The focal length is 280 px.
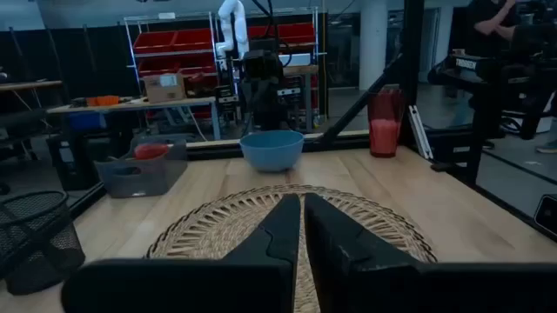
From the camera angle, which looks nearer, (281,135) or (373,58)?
(281,135)

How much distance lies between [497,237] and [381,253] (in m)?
0.439

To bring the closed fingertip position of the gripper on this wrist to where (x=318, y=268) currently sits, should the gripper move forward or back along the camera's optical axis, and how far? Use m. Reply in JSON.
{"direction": "back", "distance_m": 0.025}

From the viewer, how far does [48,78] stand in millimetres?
3677

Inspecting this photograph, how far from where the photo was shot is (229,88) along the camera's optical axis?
289.5cm

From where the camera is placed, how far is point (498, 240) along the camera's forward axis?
38.3cm

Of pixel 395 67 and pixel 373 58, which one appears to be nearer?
pixel 395 67

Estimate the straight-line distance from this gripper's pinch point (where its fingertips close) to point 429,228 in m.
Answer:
0.385

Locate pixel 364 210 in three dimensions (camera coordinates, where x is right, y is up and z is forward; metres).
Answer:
(0.139, -0.086, 0.469)

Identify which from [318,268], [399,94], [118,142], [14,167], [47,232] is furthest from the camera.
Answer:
[14,167]

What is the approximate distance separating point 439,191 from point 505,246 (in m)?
0.157

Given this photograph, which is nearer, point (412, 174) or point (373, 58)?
point (412, 174)

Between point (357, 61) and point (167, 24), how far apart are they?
3.529 metres

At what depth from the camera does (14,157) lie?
3756mm

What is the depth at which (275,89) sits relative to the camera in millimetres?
576

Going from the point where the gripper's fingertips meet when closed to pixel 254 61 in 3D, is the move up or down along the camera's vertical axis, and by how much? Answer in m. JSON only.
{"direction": "up", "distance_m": 0.218}

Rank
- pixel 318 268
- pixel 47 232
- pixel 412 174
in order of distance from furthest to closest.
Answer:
pixel 412 174, pixel 47 232, pixel 318 268

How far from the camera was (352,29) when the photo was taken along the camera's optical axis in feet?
17.823

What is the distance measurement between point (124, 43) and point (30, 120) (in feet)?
4.786

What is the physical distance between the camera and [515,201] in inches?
80.51

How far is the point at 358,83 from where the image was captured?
574.3cm

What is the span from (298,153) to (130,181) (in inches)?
14.16

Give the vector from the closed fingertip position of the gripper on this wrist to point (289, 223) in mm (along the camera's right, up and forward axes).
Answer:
(-8, 1, -31)

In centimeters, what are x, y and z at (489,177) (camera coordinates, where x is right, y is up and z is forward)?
(183.5, -16.3, 244.8)

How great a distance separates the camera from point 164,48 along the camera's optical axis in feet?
11.754

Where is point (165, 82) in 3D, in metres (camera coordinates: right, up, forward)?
(-1.113, 0.749, 2.726)

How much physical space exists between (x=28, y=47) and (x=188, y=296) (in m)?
5.038
